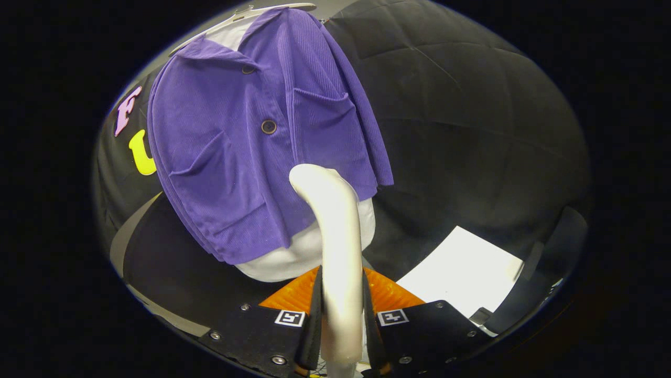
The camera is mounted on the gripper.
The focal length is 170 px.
[request] The steamer handle at (339, 252) is how far from the camera?
[reply] 117 mm
[request] What's the distance from my viewpoint to point (345, 177)?
[reply] 283 mm
[request] point (386, 156) vs point (280, 108), which is further away
[reply] point (386, 156)
[request] Tell me the distance between the camera and point (360, 184).
[reply] 299 mm
[request] Pick the farther one: point (337, 153) or point (358, 191).
[reply] point (358, 191)
[request] Tell me the distance between point (386, 156) and the steamer handle at (339, 252).
[reply] 249 mm
[request] Find the distance between point (352, 101) and the camera.
[reply] 250 mm
